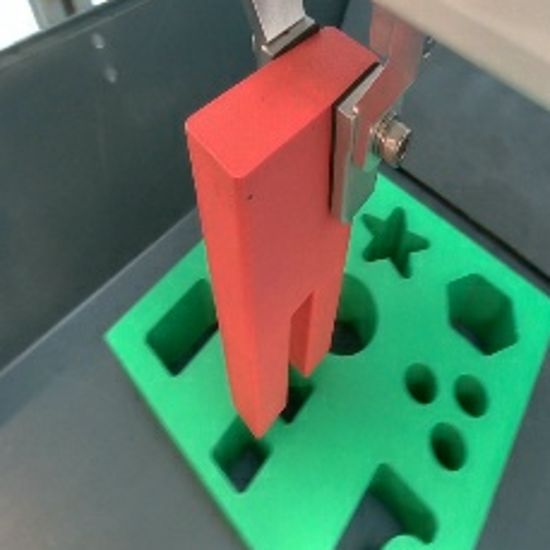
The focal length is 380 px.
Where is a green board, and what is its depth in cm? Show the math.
Position in the image: (416, 404)
Endpoints: (208, 489), (510, 271)
Span in the image = √((510 − 208)² + (489 − 271)²) = 372 px
True span ≈ 23.9 cm
Distance from the camera = focal length × true span ÷ span in the image = 380 × 23.9 ÷ 372 = 24.4 cm
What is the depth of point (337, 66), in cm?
12.1
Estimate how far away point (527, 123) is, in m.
0.343
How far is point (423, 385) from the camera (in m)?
0.251
